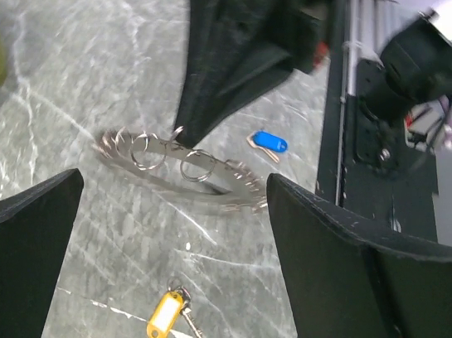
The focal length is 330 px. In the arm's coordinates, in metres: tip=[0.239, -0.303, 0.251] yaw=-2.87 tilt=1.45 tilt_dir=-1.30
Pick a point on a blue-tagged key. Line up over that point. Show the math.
Blue-tagged key: at (263, 139)
Spot straight below the gripper: (166, 276)
Offset right in the picture ≈ 0.122 m
Offset up in the picture ≈ 0.176 m
Picture right, in the arm's axes = (cos(yaw), sin(yaw)) = (cos(-2.87), sin(-2.87)) = (-0.963, -0.268)
Picture up, in the arm's axes = (-sin(yaw), cos(yaw)) = (0.268, -0.963)
Move = offset right × picture right + offset up × picture up = 0.122 × (-0.963, -0.268) + 0.176 × (0.268, -0.963) = (-0.070, -0.202) m
Target = tip + move = (0.239, -0.303) + (-0.070, -0.202) = (0.169, -0.505) m
Distance to move = √((-0.070)² + (-0.202)²) = 0.214 m
Lined up to begin with (within 0.02 m)? 0.214 ≥ 0.02, so no
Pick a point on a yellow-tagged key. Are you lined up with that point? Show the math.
Yellow-tagged key: at (168, 309)
Spot straight below the gripper: (166, 276)
Offset right in the picture ≈ 0.004 m
Offset up in the picture ≈ -0.032 m
Picture right, in the arm's axes = (cos(yaw), sin(yaw)) = (cos(-2.87), sin(-2.87)) = (-0.963, -0.268)
Picture up, in the arm's axes = (-sin(yaw), cos(yaw)) = (0.268, -0.963)
Move = offset right × picture right + offset up × picture up = 0.004 × (-0.963, -0.268) + (-0.032) × (0.268, -0.963) = (-0.012, 0.030) m
Target = tip + move = (0.239, -0.303) + (-0.012, 0.030) = (0.227, -0.273) m
Distance to move = √((-0.012)² + 0.030²) = 0.032 m
Lined up (within 0.02 m)? 0.032 ≥ 0.02, so no
